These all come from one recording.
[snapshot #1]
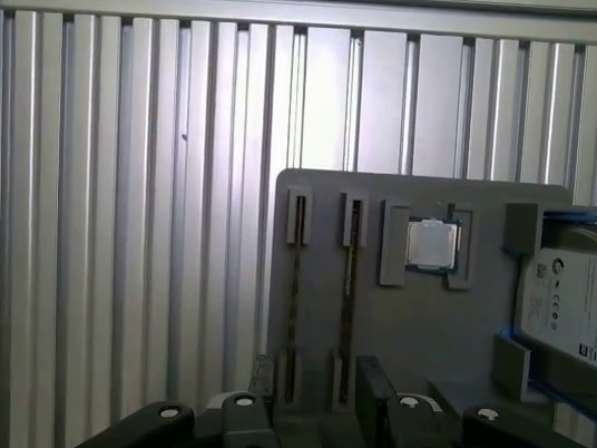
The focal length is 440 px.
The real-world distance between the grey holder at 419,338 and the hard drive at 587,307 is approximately 10.5cm.
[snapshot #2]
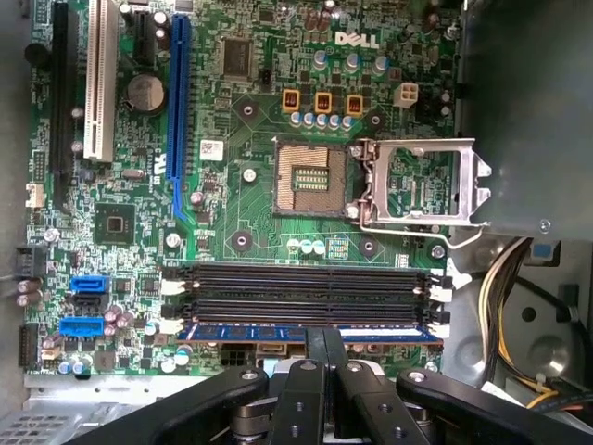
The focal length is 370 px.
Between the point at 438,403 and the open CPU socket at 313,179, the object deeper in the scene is the open CPU socket at 313,179.
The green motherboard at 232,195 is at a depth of 21.1cm.
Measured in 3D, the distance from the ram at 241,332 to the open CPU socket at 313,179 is 9.4cm.
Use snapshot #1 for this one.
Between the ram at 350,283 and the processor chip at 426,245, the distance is 5.7cm.
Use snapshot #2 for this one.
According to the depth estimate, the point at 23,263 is 19.5cm from the camera.
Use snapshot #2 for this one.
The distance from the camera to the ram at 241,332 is 19.6cm.
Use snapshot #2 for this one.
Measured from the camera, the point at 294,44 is 21.1cm away.
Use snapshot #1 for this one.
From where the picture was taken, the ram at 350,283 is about 30.3cm away.
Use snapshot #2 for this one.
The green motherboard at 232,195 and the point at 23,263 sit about 11.7cm from each other.
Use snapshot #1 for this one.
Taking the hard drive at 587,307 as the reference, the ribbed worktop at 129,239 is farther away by 6.3cm.
